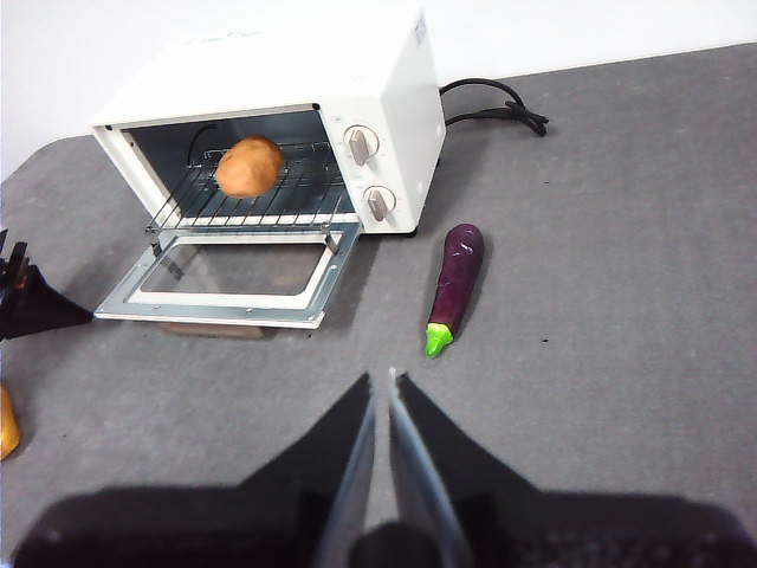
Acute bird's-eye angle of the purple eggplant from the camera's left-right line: 72°
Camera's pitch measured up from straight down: 45°
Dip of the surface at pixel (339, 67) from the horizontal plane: 1°
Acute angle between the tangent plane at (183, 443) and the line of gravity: 90°
